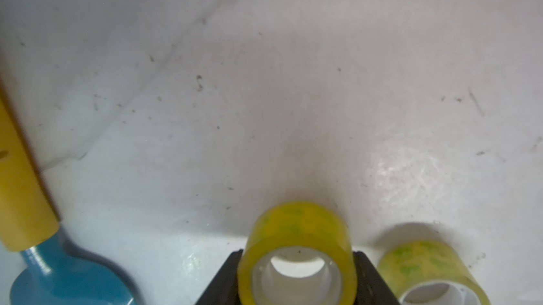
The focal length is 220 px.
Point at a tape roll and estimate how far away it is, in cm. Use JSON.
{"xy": [299, 237], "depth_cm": 7.5}
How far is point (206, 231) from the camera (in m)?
0.110
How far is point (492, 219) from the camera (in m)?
0.096
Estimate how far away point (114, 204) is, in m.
0.108
